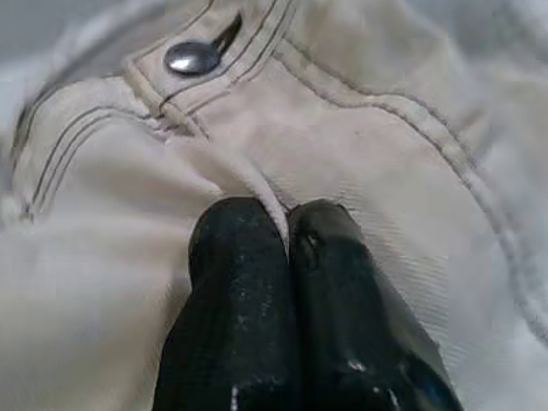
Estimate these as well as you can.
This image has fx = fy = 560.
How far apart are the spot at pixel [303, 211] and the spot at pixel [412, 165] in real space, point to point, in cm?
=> about 2.7 centimetres
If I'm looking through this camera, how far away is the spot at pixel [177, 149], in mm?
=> about 112 millimetres
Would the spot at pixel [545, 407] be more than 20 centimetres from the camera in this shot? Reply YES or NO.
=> NO
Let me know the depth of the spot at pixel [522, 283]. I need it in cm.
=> about 10.6 centimetres
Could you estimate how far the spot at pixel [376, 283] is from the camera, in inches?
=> about 2.8 inches
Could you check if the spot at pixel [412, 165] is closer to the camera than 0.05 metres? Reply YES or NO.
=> NO
